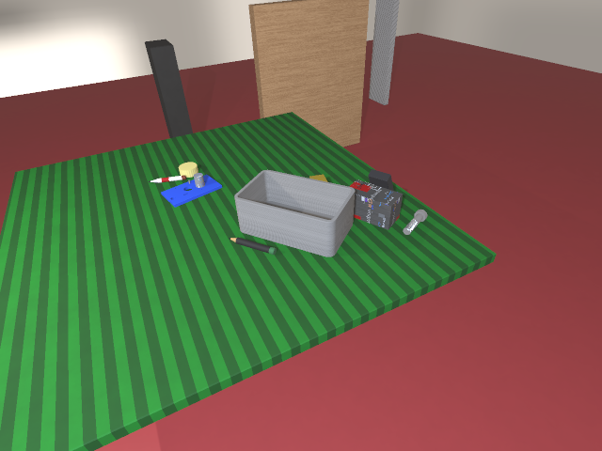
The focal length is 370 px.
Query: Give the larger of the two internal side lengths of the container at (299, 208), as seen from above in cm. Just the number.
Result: 25.6
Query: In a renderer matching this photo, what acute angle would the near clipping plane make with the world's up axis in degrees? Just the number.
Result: 37
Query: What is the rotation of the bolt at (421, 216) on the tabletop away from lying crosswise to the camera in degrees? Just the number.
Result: 52
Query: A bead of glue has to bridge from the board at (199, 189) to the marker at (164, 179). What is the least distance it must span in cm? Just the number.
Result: 3.0
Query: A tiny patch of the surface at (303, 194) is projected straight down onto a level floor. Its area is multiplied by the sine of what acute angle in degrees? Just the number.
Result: 0
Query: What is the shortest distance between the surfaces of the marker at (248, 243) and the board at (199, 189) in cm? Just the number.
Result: 24.3
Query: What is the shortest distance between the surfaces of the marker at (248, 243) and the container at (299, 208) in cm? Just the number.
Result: 3.2
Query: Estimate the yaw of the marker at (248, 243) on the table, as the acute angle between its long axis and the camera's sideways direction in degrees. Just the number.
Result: 25
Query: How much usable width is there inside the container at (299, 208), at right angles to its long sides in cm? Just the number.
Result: 14.5
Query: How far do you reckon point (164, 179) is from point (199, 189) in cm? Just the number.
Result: 14.5
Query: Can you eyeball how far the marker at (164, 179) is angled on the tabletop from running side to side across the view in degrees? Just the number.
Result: 11
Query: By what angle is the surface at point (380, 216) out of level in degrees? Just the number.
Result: 90
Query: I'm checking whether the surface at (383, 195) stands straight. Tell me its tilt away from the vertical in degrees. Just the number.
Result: 90
